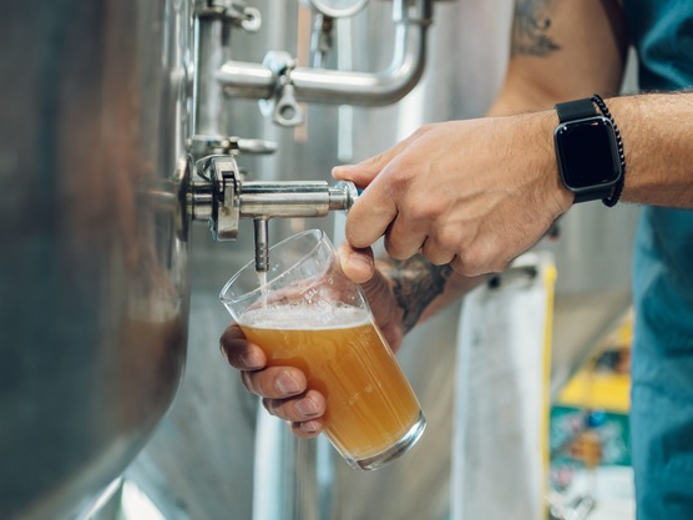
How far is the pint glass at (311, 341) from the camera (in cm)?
65.0
